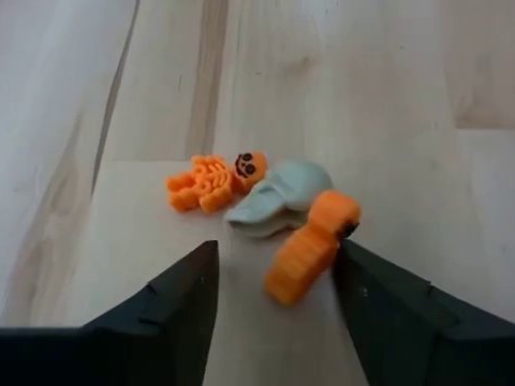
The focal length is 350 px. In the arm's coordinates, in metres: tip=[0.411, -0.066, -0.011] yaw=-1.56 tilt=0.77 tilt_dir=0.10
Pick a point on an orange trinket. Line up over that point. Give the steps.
Orange trinket: pixel (311, 246)
Where the gripper would land: (278, 256)
Offset right in the image ≈ 0.008 m
Offset up in the image ≈ -0.002 m
Image right, in the arm's axes = (cos(yaw), sin(yaw)) = (cos(-1.56), sin(-1.56)) = (0.011, -1.000)
Image up, in the arm's axes = (-sin(yaw), cos(yaw)) = (1.000, 0.011)
Move = offset right × image right + offset up × image up = 0.008 × (0.011, -1.000) + (-0.002) × (1.000, 0.011) = (-0.002, -0.008) m
Target = tip + move = (0.411, -0.066) + (-0.002, -0.008) = (0.409, -0.074) m
Length of the move = √((-0.002)² + (-0.008)²) = 0.008 m
Lined up before the move (within 0.02 m)? 0.008 < 0.02, so yes
